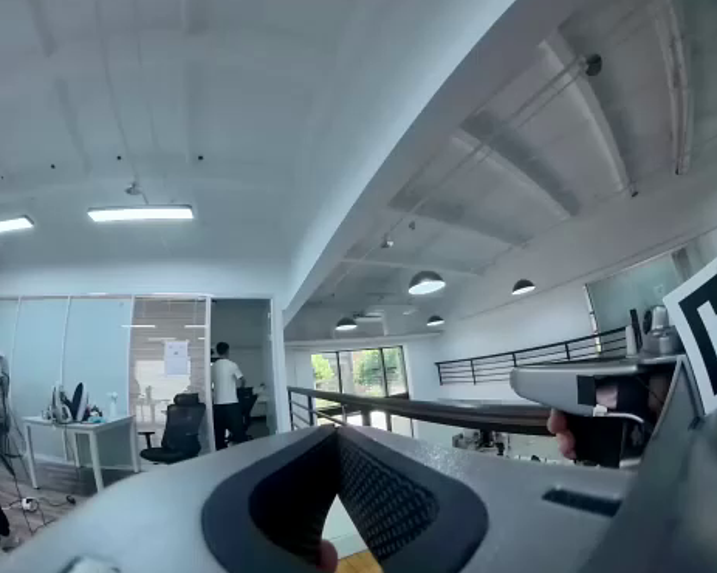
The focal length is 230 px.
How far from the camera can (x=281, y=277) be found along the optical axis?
3573 mm

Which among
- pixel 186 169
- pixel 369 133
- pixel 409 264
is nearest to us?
pixel 369 133

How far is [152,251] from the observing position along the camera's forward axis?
276.3cm

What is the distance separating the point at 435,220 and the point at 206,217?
3824 mm

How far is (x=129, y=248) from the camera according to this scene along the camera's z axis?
258.7 cm

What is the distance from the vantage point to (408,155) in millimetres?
1142

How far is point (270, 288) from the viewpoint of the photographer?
3.44 metres

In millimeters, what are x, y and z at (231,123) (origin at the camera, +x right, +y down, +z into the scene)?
(-1342, -1852, 2125)

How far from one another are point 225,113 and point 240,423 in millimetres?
4025

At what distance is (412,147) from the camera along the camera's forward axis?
1100mm

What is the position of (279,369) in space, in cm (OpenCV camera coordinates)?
(-112.3, 117.6, 306.9)

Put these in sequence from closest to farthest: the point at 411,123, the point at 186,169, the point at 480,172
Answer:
the point at 411,123 → the point at 186,169 → the point at 480,172

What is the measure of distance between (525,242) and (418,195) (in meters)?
3.96

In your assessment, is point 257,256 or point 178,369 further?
point 257,256

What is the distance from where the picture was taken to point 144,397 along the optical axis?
2095 millimetres

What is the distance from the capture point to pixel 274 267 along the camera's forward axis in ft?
11.78

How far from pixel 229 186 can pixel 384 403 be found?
3214 mm

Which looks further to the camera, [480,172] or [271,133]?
[480,172]

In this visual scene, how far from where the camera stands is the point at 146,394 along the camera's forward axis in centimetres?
212.0

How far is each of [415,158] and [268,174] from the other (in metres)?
2.39

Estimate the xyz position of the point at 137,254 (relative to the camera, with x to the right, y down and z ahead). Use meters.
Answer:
(-3.257, -0.575, 2.630)

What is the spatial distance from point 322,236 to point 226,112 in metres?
1.80

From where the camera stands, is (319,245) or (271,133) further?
(271,133)
